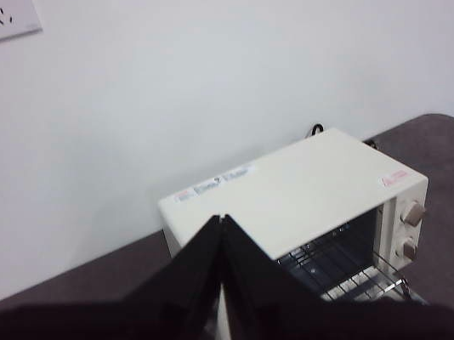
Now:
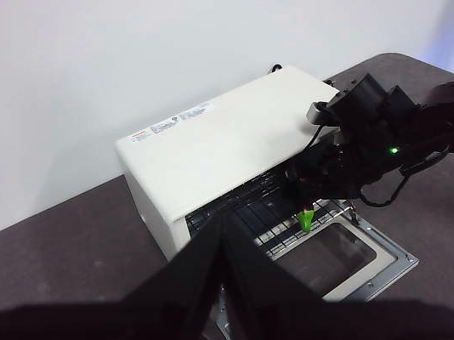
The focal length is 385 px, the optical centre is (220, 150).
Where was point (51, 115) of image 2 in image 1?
[98, 171]
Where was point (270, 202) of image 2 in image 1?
[313, 269]
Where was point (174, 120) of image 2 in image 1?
[217, 181]
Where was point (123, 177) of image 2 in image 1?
[162, 233]
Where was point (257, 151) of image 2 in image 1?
[302, 217]
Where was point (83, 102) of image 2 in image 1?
[129, 159]
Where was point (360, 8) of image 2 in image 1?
[402, 71]
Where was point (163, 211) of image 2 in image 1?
hidden
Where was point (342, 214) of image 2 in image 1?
[393, 288]
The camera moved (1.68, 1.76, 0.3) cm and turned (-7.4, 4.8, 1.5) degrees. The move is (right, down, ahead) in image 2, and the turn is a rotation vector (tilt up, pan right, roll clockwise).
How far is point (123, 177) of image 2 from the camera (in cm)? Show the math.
In image 1: (162, 233)
Lens distortion: small
Corrected for the turn = (162, 233) rotated by (7.4, -4.8, -1.5) degrees = (132, 185)
Disparity in x = 132 − 123 = 9 px, too small to triangulate
Depth by eye ≈ 86.7 cm
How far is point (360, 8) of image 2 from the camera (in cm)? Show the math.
In image 1: (402, 71)
Lens distortion: small
Corrected for the turn = (402, 71) rotated by (7.4, -4.8, -1.5) degrees = (367, 17)
Disparity in y = 17 − 8 = 9 px, too small to triangulate
Depth by eye ≈ 100.1 cm
